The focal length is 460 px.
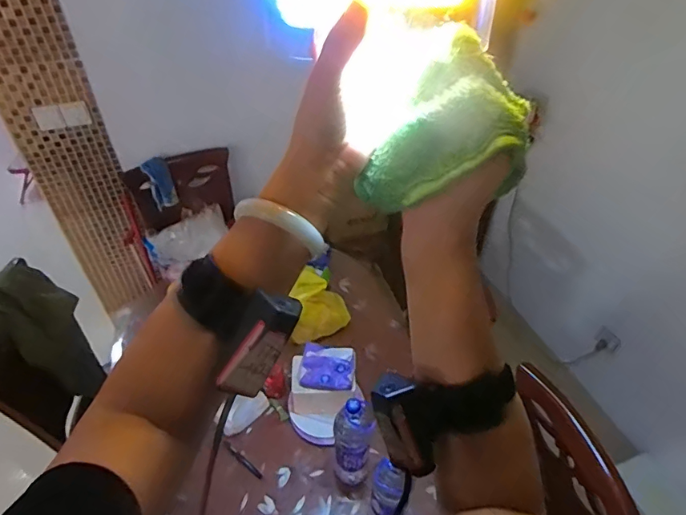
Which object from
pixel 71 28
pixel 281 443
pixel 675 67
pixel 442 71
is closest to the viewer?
pixel 442 71

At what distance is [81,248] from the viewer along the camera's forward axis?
190.3 centimetres

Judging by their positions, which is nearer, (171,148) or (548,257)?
(171,148)

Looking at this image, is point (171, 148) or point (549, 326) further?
point (549, 326)

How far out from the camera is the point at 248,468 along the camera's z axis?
3.731 feet

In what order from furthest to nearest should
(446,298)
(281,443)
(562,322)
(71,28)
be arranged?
(562,322) → (71,28) → (281,443) → (446,298)

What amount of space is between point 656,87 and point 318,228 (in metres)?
1.922

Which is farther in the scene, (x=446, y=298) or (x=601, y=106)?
(x=601, y=106)

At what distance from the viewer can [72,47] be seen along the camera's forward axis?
1465 millimetres

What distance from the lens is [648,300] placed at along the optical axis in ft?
5.958

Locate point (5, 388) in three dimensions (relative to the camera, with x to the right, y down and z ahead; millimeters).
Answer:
(-912, 354, 1240)

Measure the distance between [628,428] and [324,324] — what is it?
1.387m

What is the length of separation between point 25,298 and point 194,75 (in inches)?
37.44

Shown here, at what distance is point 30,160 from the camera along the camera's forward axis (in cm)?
160.5

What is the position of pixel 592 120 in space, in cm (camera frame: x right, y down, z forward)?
(103.4, -56.6, 190.2)

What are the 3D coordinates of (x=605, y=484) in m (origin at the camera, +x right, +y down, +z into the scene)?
(0.554, 0.478, 0.970)

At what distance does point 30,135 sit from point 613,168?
7.237ft

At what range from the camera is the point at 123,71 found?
5.262ft

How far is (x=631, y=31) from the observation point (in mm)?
1681

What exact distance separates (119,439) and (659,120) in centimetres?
205.1

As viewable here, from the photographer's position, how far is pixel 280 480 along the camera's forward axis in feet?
3.691

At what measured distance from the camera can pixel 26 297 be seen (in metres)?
1.301

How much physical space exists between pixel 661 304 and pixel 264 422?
1576 mm
